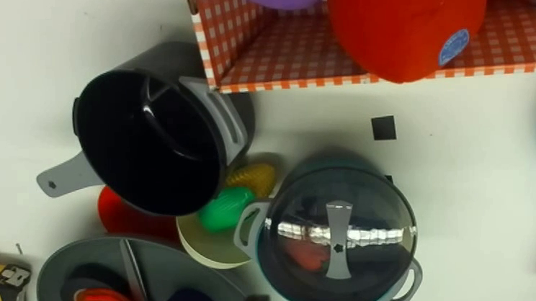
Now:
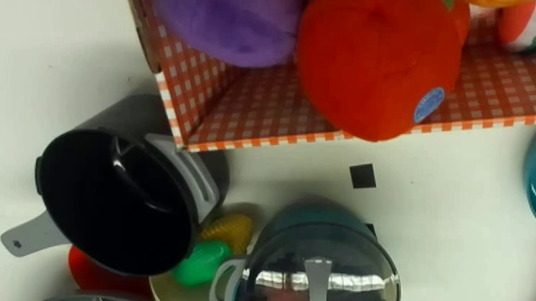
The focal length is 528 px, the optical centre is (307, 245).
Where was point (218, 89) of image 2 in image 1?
[249, 35]
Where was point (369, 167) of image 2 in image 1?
[390, 119]
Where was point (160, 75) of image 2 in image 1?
[196, 16]
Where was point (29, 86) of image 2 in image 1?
[64, 32]
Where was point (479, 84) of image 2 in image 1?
[502, 33]
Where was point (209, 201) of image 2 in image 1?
[237, 144]
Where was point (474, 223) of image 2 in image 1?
[490, 176]
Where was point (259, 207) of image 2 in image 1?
[282, 156]
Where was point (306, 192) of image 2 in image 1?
[328, 143]
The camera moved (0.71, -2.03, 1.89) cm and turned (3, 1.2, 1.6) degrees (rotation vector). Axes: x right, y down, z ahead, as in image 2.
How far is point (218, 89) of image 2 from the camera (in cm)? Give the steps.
In image 1: (249, 35)
Lens distortion: small
With the camera's turn undone = (249, 35) rotated by (-3, -1.2, -1.6) degrees = (234, 68)
Disparity in y = 68 - 89 = -21 px
Pixels from centre = 68 - 245 = -177 px
Depth = (focal length * move down - pixels from centre * move ahead) / disparity = (528 * (-2.03) - (-177) * 1.89) / (-21) = (-1071.84 - (-334.53)) / (-21) = -737.31 / (-21) = 35.1 cm
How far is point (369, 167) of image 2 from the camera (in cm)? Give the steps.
In image 1: (390, 119)
Lens distortion: small
With the camera's turn undone = (390, 119) rotated by (-3, -1.2, -1.6) degrees = (375, 146)
Disparity in y = 146 - 167 = -21 px
Pixels from centre = 146 - 245 = -99 px
Depth = (focal length * move down - pixels from centre * move ahead) / disparity = (528 * (-2.03) - (-99) * 1.89) / (-21) = (-1071.84 - (-187.11)) / (-21) = -884.73 / (-21) = 42.1 cm
